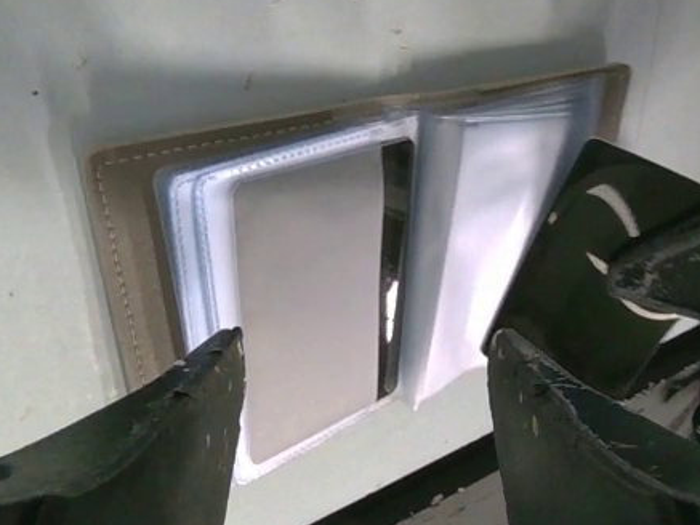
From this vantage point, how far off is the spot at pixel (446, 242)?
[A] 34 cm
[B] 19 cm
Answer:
B
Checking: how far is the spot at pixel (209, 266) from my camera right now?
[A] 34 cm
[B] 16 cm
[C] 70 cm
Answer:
B
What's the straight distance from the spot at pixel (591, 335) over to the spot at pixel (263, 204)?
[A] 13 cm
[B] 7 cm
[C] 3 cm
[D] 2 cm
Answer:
A
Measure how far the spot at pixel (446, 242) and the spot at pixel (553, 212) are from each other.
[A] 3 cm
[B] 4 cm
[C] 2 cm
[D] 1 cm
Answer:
B
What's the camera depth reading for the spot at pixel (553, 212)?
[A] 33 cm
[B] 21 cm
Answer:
B
